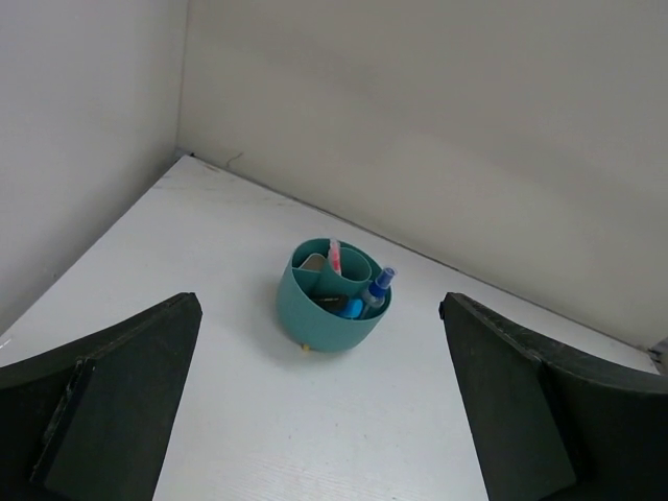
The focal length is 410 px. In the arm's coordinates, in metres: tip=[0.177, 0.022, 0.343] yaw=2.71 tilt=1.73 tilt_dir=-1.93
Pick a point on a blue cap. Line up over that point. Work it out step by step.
Blue cap: pixel (379, 287)
Going straight down, the gripper lands: below the picture
Offset right in the picture ≈ 0.149 m
Offset up in the picture ≈ 0.257 m
Picture right, in the arm's axes = (cos(yaw), sin(yaw)) = (cos(2.71), sin(2.71)) = (-0.908, 0.418)
Picture up, in the arm's axes = (-sin(yaw), cos(yaw)) = (-0.418, -0.908)
Move = offset right × picture right + offset up × picture up = 0.149 × (-0.908, 0.418) + 0.257 × (-0.418, -0.908) = (-0.243, -0.171) m
New position = tip + move = (0.177, 0.022) + (-0.243, -0.171) = (-0.066, -0.149) m
Length of the move = √((-0.243)² + (-0.171)²) = 0.297 m
Lined up before moving (within 0.02 m)? 0.297 ≥ 0.02, so no
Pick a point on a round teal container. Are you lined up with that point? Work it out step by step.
Round teal container: pixel (311, 326)
Going straight down, the gripper lands: below the picture
Offset right in the picture ≈ 0.087 m
Offset up in the picture ≈ 0.230 m
Picture right, in the arm's axes = (cos(yaw), sin(yaw)) = (cos(2.71), sin(2.71)) = (-0.908, 0.418)
Picture up, in the arm's axes = (-sin(yaw), cos(yaw)) = (-0.418, -0.908)
Move = offset right × picture right + offset up × picture up = 0.087 × (-0.908, 0.418) + 0.230 × (-0.418, -0.908) = (-0.175, -0.172) m
New position = tip + move = (0.177, 0.022) + (-0.175, -0.172) = (0.002, -0.150) m
Length of the move = √((-0.175)² + (-0.172)²) = 0.245 m
Lined up (within 0.02 m)? 0.245 ≥ 0.02, so no
